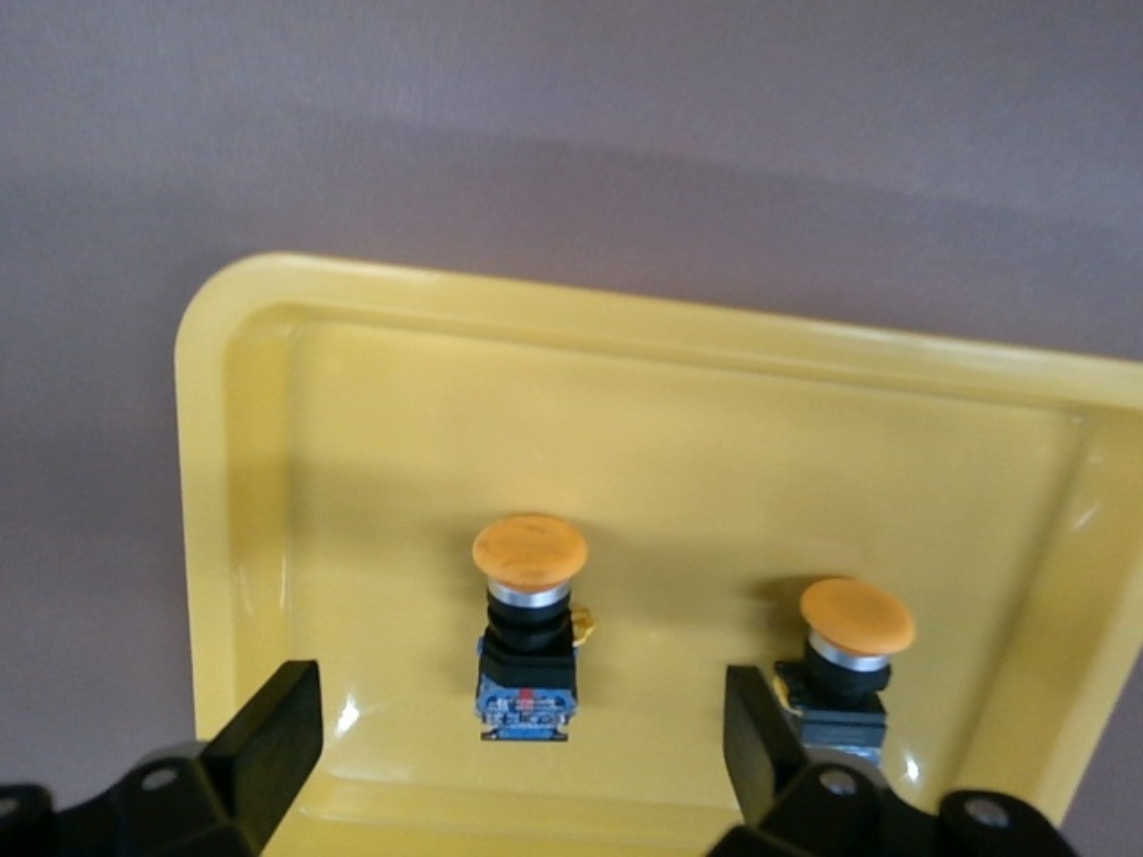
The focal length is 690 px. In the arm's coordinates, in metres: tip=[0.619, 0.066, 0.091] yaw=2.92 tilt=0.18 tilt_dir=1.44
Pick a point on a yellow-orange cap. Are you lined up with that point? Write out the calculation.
Yellow-orange cap: at (529, 552)
Going straight down, the gripper lands at: (537, 550)
Offset right in the image ≈ -0.003 m
Offset up in the image ≈ -0.002 m
Image right, in the arm's axes = (cos(yaw), sin(yaw)) = (cos(2.92), sin(2.92)) = (-0.976, 0.220)
Image up, in the arm's axes = (-sin(yaw), cos(yaw)) = (-0.220, -0.976)
Move = offset right × image right + offset up × image up = -0.003 × (-0.976, 0.220) + (-0.002) × (-0.220, -0.976) = (0.003, 0.001) m
Target = tip + move = (0.619, 0.066) + (0.003, 0.001) = (0.622, 0.067) m
Distance to move = √(0.003² + 0.001²) = 0.003 m
Lined up (within 0.02 m)? 0.003 < 0.02, so yes
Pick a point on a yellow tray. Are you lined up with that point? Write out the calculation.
Yellow tray: at (736, 456)
Going straight down, the gripper lands at: (537, 550)
Offset right in the image ≈ 0.071 m
Offset up in the image ≈ 0.023 m
Image right, in the arm's axes = (cos(yaw), sin(yaw)) = (cos(2.92), sin(2.92)) = (-0.976, 0.220)
Image up, in the arm's axes = (-sin(yaw), cos(yaw)) = (-0.220, -0.976)
Move = offset right × image right + offset up × image up = 0.071 × (-0.976, 0.220) + 0.023 × (-0.220, -0.976) = (-0.074, -0.007) m
Target = tip + move = (0.619, 0.066) + (-0.074, -0.007) = (0.545, 0.059) m
Distance to move = √((-0.074)² + (-0.007)²) = 0.074 m
Lined up (within 0.02 m)? 0.074 ≥ 0.02, so no
